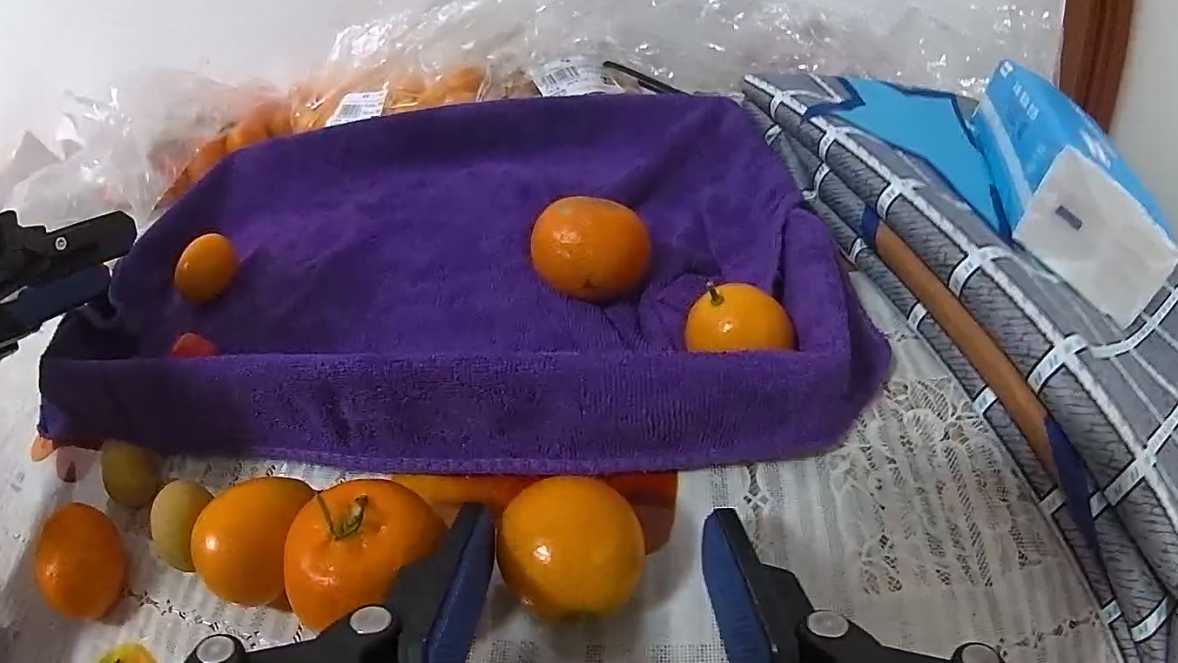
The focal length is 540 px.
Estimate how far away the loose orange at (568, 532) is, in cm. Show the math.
Actual size ≈ 3.0 cm
Edges: (564, 477), (575, 614)
Size in the image = √((575 - 564)² + (614 - 477)²) = 137 px
Distance = focal length × actual size / size in the image = 540 × 3.0 / 137 = 11.8 cm
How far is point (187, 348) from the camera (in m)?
0.162
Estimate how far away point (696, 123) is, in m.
0.247
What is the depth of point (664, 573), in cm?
12.9
